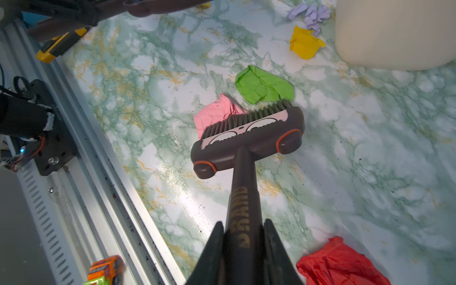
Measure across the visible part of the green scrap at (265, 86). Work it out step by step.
Physical span ≈ 5.3 cm
Opposite edges: (258, 101), (271, 74)
Apparent span = √((271 - 258)² + (101 - 74)²) = 30 px
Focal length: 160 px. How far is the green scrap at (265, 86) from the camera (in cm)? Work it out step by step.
Depth = focal length · physical span / apparent span = 160 · 5.3 / 30 = 28.3 cm
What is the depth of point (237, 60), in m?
0.308
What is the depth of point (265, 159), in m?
0.263
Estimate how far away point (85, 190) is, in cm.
28.6
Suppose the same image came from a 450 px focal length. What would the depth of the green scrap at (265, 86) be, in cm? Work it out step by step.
Depth = focal length · physical span / apparent span = 450 · 5.3 / 30 = 79.5 cm
